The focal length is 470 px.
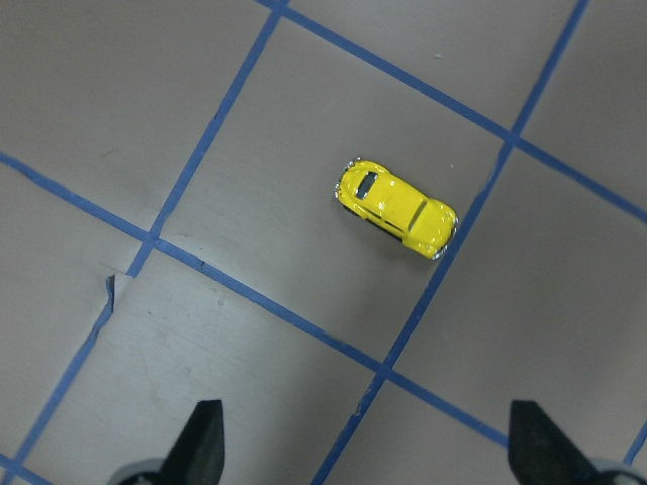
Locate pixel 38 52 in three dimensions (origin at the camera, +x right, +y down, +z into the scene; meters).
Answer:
(-0.257, -0.172, 0.417)

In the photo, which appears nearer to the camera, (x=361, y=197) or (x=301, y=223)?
(x=361, y=197)

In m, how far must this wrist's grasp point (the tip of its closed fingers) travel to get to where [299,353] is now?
0.271

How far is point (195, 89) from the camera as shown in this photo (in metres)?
0.421

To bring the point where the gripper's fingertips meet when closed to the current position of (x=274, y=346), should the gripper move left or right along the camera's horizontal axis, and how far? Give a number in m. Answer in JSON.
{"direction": "left", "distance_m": 0.059}

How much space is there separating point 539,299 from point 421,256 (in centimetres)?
11.7

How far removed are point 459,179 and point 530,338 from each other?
0.528ft

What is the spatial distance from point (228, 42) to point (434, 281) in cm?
28.5

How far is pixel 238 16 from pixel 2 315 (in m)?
0.341

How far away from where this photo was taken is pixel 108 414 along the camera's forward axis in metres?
0.421

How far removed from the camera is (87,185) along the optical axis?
41.9 cm

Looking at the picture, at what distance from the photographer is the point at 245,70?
0.422 meters

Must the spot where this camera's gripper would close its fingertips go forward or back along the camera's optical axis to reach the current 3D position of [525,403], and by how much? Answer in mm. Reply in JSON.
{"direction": "back", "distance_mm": 20}

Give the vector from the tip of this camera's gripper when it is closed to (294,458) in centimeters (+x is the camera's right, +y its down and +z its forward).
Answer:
(-4.1, 13.7, 26.6)

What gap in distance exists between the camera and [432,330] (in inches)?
16.90

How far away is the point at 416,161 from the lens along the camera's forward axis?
428mm

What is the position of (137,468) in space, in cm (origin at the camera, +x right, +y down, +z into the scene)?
(-17.0, 20.2, 42.2)

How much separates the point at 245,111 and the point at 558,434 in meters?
0.370

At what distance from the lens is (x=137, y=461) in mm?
422

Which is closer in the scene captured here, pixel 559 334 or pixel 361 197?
pixel 361 197

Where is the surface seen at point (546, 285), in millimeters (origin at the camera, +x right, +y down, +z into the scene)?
(203, 38, 432)

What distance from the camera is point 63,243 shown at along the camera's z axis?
0.419 meters

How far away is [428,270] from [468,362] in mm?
92

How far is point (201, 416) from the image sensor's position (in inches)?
5.26
